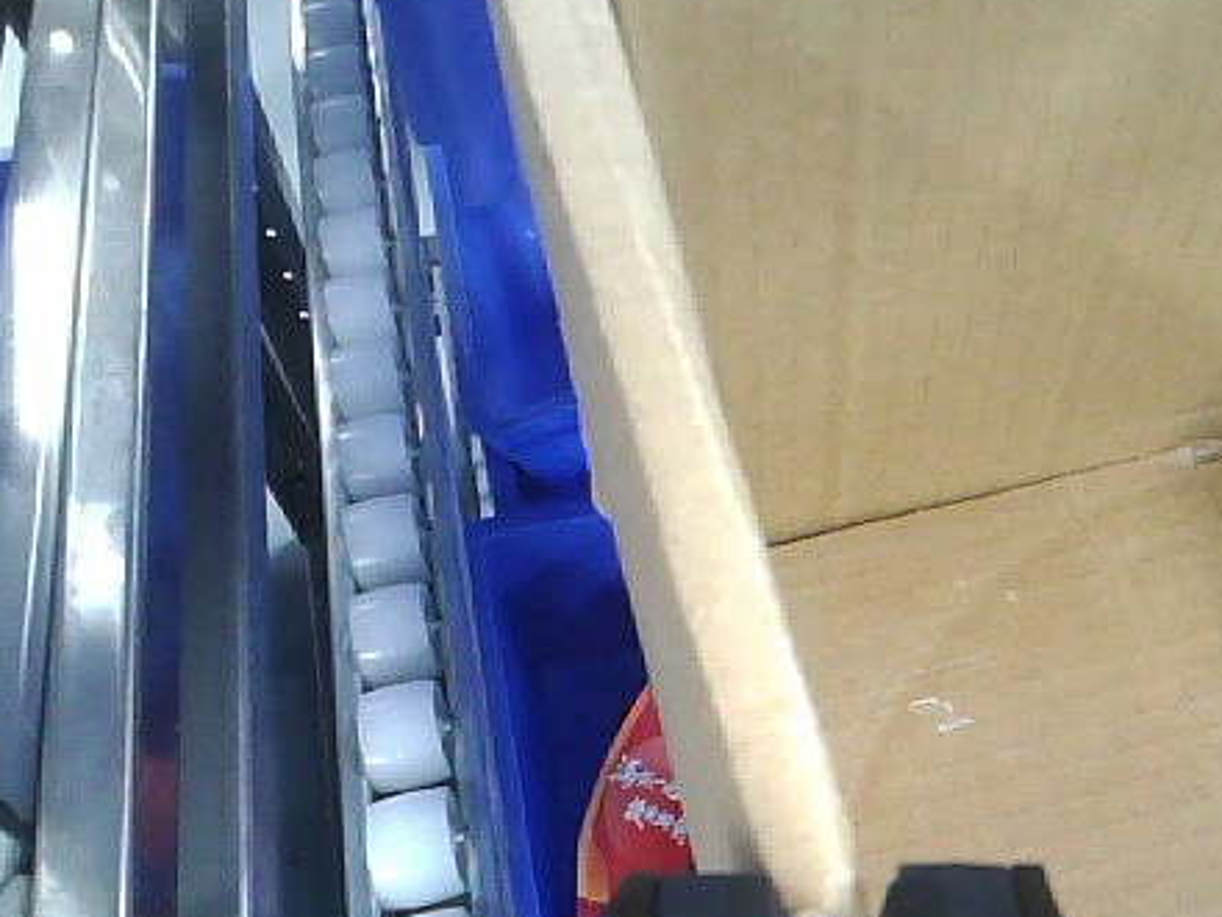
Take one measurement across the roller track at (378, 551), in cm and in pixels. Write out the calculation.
True size ≈ 4.4 cm
Edge pixels: (330, 555), (463, 545)
Size in pixels = sqrt((463 - 330)^2 + (555 - 545)^2) = 133 px
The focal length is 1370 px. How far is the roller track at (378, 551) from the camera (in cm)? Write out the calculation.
Depth = focal length * true size / size in pixels = 1370 * 4.4 / 133 = 45.3 cm
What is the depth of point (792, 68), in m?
0.228
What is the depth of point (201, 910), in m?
0.379
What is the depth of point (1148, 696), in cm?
33.7
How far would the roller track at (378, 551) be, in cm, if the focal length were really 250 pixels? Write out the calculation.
Depth = focal length * true size / size in pixels = 250 * 4.4 / 133 = 8.3 cm
